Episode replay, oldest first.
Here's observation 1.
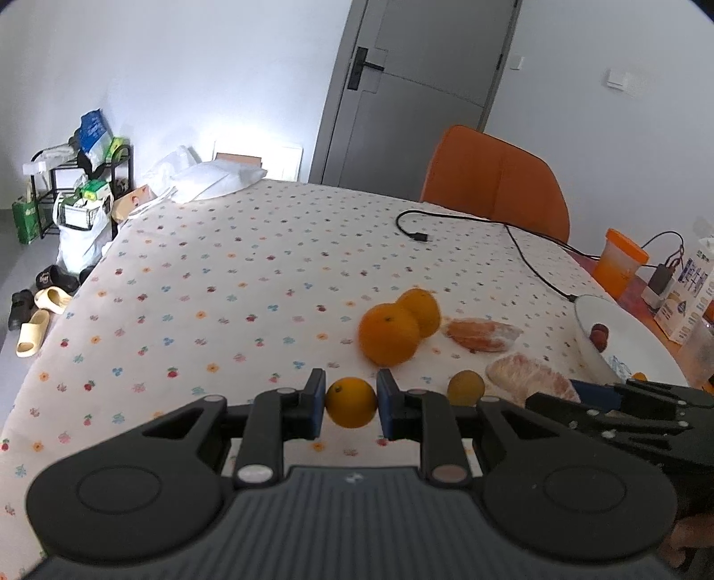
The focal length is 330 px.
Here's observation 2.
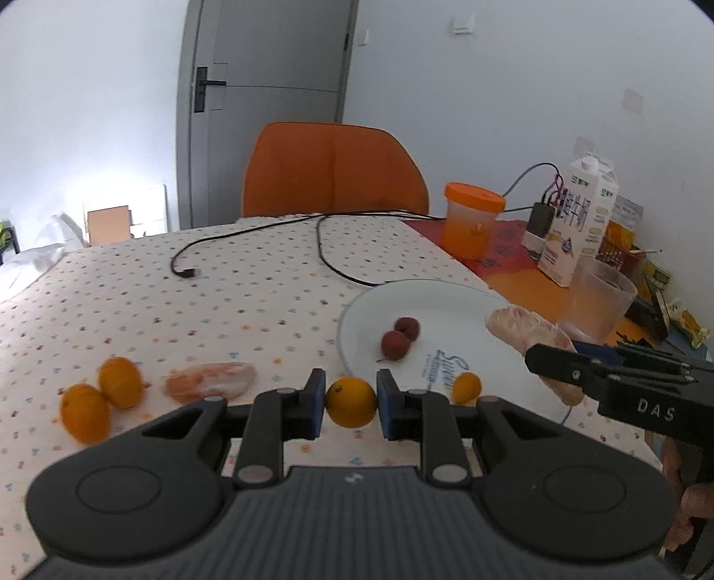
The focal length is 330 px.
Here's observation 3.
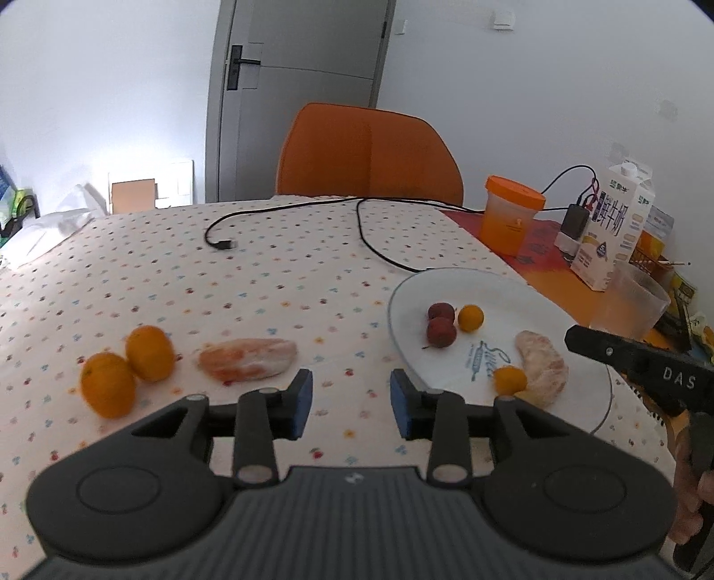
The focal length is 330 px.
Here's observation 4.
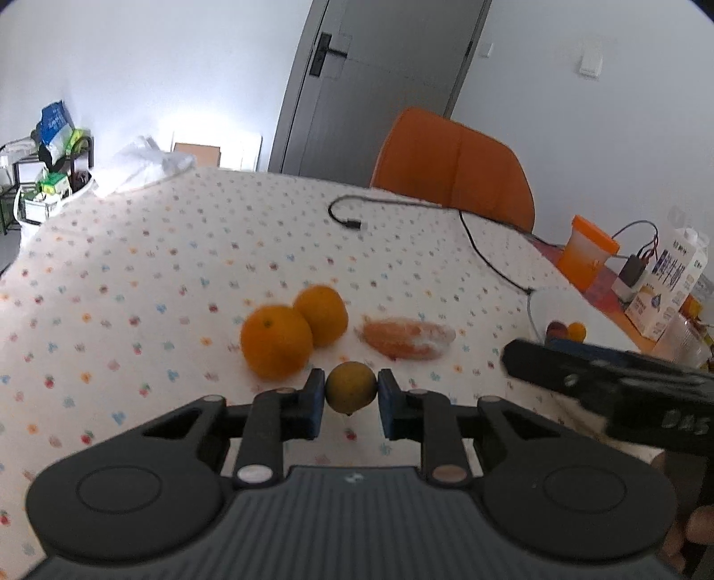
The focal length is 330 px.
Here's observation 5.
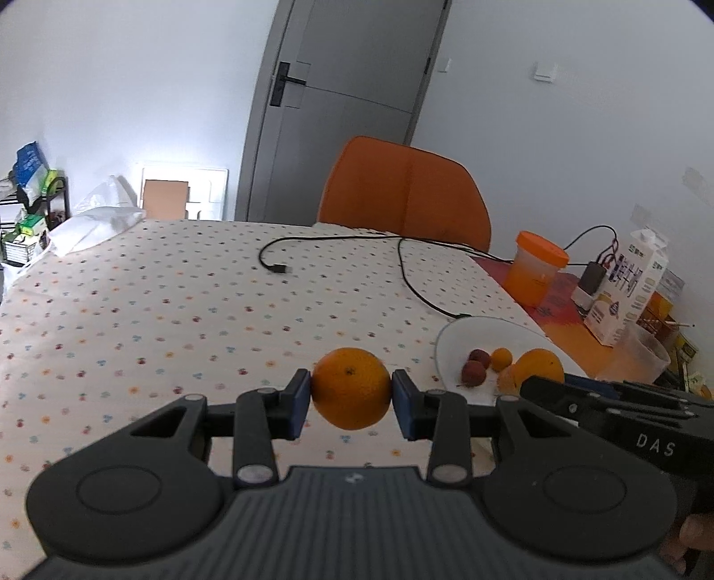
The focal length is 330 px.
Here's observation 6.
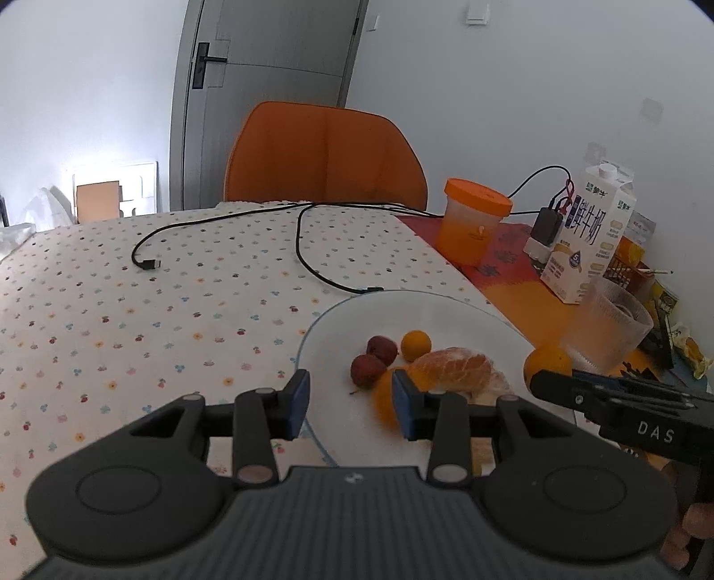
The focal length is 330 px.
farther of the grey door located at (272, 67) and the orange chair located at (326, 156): The grey door
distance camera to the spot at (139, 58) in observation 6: 0.951 m
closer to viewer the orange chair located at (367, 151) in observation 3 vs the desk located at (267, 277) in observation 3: The desk
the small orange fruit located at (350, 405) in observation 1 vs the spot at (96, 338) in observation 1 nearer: The small orange fruit located at (350, 405) in observation 1
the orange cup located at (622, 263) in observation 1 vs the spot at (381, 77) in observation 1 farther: The spot at (381, 77) in observation 1
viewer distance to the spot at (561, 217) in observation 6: 0.534 m
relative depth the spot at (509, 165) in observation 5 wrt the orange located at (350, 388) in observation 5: 0.951 m
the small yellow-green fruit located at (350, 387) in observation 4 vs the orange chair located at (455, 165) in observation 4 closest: The small yellow-green fruit
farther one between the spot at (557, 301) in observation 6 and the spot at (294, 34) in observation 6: The spot at (294, 34) in observation 6
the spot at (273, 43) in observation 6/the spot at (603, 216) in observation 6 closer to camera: The spot at (603, 216) in observation 6
